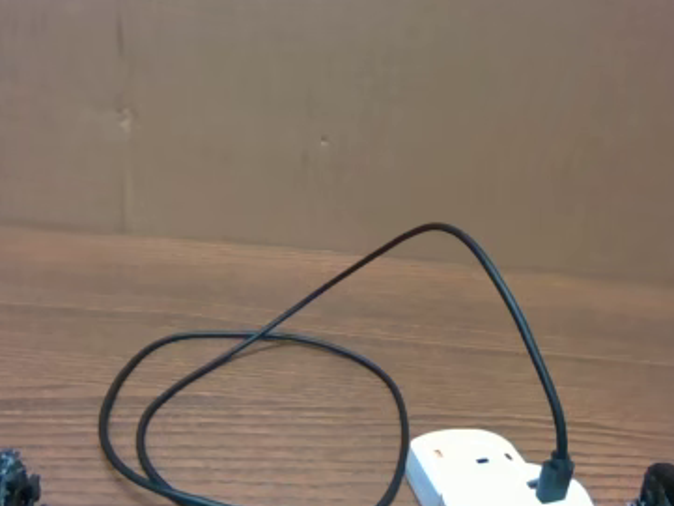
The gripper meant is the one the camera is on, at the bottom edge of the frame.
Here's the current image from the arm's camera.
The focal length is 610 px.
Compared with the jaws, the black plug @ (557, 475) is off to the right.
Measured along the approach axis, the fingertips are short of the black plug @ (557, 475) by 0.134 m.
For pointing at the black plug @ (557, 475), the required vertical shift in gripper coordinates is down.
